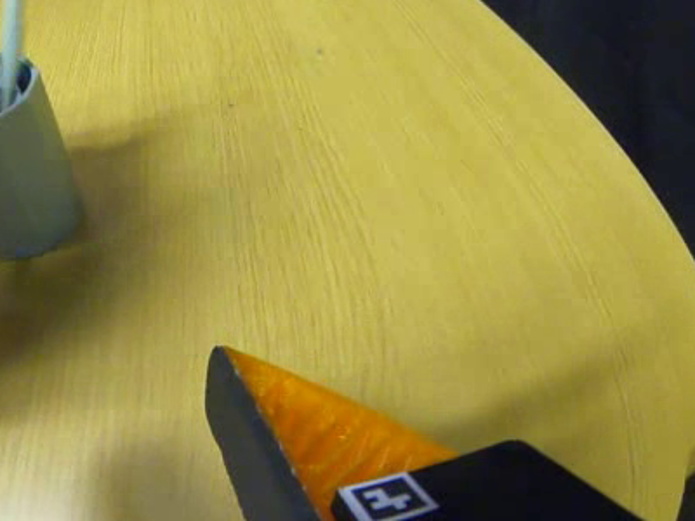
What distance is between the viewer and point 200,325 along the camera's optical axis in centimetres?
25.4

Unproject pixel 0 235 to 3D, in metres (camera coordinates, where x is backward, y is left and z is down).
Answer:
(-0.243, 0.173, -0.010)

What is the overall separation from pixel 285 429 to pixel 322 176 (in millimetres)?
221

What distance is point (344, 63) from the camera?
0.399 meters

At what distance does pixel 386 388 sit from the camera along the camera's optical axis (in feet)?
0.804

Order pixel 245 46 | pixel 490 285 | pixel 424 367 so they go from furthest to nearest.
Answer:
pixel 245 46 > pixel 490 285 > pixel 424 367

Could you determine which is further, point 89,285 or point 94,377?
point 89,285

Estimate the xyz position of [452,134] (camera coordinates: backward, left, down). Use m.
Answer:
(-0.355, -0.072, -0.085)

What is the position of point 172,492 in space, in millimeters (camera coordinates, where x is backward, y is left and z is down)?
(-203, 56, 108)

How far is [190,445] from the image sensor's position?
0.217m

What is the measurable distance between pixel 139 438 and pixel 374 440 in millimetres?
133

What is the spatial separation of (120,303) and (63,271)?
1.58 inches

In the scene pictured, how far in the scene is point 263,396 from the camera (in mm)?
137

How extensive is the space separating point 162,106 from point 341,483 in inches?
12.89

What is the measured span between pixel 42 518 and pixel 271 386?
0.131 meters

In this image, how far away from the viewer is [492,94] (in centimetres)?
38.6

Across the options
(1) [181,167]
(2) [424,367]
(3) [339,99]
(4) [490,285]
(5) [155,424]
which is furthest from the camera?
(3) [339,99]

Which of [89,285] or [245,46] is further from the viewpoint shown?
[245,46]

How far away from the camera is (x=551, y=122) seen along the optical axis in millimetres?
372

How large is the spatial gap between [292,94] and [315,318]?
0.627 feet

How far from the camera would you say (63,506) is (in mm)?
189

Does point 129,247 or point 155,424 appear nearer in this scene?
point 155,424

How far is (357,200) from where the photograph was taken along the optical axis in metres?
0.313
